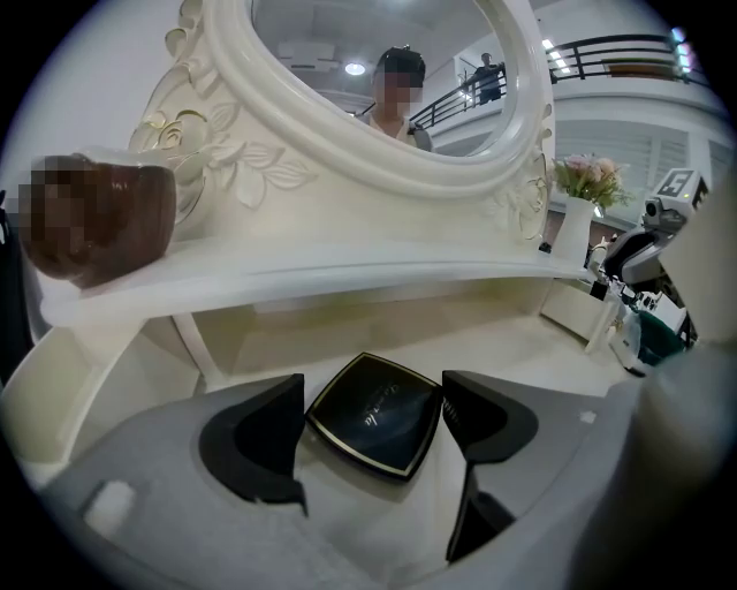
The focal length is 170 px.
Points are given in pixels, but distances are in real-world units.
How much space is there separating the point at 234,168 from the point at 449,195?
0.778 ft

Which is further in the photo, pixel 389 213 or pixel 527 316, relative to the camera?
pixel 527 316

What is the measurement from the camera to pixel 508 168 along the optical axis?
18.9cm

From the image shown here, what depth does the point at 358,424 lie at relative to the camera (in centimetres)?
8.5

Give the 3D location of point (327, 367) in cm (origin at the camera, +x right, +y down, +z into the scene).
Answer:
(-3.5, 6.2, 13.0)

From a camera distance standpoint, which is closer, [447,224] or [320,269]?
[320,269]

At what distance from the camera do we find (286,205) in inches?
6.02

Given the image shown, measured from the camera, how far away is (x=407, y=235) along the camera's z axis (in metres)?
0.20

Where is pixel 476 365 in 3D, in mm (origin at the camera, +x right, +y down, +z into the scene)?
(98, 72, 142)

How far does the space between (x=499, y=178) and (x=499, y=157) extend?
3.0 cm

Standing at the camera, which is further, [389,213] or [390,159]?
[389,213]

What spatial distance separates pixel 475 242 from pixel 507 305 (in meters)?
0.12

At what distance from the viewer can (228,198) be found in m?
0.13

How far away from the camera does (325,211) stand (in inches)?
6.56

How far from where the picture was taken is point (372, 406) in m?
0.10

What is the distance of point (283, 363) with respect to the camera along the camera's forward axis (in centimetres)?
12.4

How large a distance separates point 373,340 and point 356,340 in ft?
0.05

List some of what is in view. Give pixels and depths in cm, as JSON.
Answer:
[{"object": "shelf", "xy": [344, 277], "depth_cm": 7.9}, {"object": "black square compact", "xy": [374, 416], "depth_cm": 9.8}]
